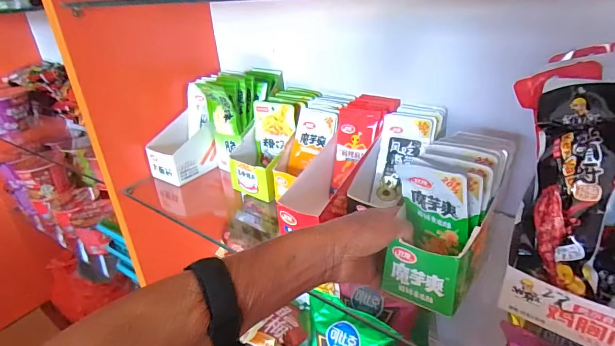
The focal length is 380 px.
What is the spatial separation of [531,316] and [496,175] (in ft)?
0.50

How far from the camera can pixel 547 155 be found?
0.41m

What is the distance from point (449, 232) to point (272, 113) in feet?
1.22

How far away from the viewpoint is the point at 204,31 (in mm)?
754

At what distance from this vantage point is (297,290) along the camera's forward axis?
1.047 feet

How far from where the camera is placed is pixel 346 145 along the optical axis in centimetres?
59.0

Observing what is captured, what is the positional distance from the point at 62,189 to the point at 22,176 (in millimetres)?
108

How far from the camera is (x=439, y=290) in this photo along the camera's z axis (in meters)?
0.35

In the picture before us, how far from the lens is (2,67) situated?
1.17 meters

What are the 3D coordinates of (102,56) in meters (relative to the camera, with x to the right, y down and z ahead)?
(-0.344, -0.196, 0.615)

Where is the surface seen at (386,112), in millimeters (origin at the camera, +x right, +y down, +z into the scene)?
(118, -91, 564)

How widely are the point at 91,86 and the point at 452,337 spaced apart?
0.80 m

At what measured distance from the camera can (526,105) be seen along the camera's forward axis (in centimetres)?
44.4

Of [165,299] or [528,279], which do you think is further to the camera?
[528,279]

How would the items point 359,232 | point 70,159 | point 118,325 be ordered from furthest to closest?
1. point 70,159
2. point 359,232
3. point 118,325

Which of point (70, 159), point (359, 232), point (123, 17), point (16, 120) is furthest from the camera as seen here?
point (70, 159)

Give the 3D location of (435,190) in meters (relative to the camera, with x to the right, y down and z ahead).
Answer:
(0.122, 0.017, 0.363)

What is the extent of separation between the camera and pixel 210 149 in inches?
28.63

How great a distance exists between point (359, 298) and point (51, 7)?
65.8 cm

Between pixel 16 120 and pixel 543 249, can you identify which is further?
pixel 16 120

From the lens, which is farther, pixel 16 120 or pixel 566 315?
pixel 16 120

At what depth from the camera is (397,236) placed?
0.36 metres

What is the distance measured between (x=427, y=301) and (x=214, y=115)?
1.580 ft
